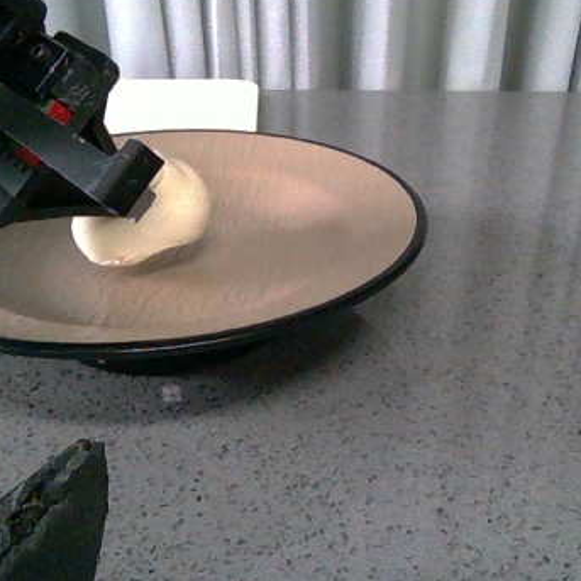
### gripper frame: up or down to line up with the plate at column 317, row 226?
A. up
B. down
B.

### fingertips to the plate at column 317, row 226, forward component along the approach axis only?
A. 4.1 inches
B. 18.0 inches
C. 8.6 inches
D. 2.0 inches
C.

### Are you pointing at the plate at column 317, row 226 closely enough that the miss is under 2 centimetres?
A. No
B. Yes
A.

